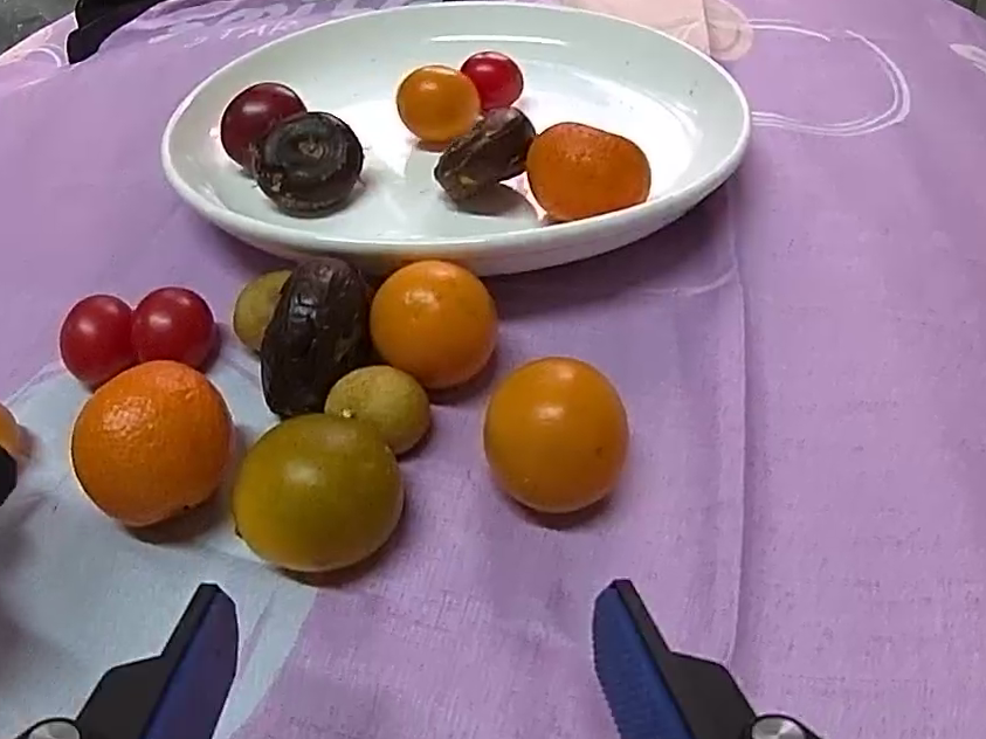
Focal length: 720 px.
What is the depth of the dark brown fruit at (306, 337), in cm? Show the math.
Actual span ~ 2.9 cm
Edge pixels: (262, 336), (368, 339)
Apparent span = sqrt((368 - 262)**2 + (339 - 336)**2) = 106 px
Distance = focal length * actual span / apparent span = 720 * 2.9 / 106 = 19.7 cm
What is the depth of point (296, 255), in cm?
22.6
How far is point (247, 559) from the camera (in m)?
0.181
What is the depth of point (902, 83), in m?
0.307
